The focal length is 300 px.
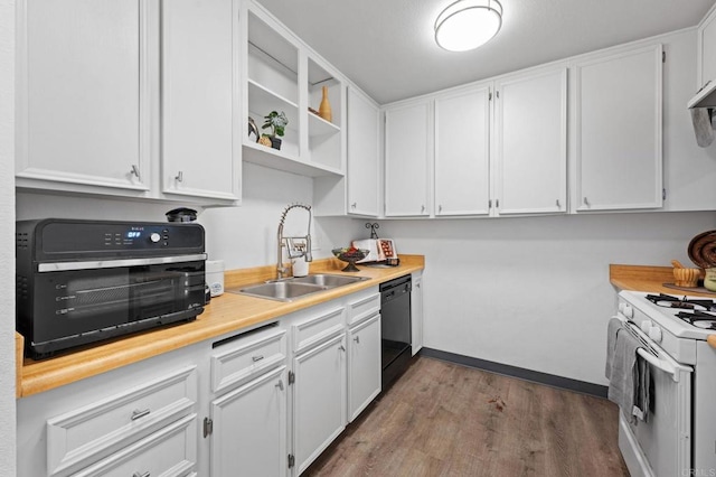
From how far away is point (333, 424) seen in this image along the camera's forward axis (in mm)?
1679

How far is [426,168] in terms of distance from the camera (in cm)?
268

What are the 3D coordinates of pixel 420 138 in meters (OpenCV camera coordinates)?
(0.56, -0.90, 2.71)

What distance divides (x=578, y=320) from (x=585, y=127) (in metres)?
1.45

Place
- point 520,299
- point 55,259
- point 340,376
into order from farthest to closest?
1. point 520,299
2. point 340,376
3. point 55,259

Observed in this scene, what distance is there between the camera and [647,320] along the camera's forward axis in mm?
1273

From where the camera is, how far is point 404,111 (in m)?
2.79

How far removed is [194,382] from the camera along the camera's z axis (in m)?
1.01

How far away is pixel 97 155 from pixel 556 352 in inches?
123

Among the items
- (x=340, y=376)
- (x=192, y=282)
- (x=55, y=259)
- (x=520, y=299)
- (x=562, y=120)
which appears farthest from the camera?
(x=520, y=299)

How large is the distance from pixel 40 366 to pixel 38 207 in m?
0.71

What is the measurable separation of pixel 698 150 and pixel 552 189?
29.6 inches

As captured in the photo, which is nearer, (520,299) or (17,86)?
(17,86)

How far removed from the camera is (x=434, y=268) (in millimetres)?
2971

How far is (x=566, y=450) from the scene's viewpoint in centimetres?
173

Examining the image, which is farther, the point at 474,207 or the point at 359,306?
the point at 474,207

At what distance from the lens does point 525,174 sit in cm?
227

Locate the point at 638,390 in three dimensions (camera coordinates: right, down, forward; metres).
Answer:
(1.18, 0.64, 1.27)

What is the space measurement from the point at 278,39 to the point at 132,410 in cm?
198

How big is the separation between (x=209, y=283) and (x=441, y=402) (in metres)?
1.81

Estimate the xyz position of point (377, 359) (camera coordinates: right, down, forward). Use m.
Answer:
(0.14, 0.86, 2.14)

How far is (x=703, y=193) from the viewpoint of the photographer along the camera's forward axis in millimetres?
1791

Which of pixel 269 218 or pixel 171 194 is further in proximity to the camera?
pixel 269 218
